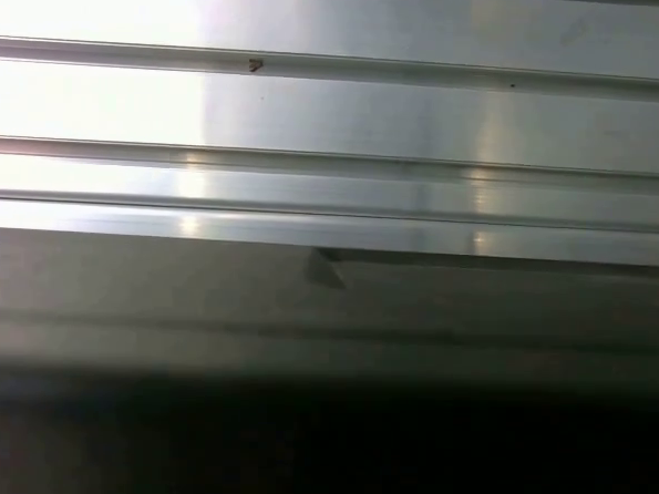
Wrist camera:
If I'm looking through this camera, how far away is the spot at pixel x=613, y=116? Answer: 19.2 cm
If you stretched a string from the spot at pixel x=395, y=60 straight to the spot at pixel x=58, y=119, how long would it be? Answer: 14.7 cm
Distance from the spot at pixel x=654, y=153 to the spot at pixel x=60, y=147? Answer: 26.0 cm
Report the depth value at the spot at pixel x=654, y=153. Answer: 19.2 cm
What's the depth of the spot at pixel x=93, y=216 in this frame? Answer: 19.9 cm
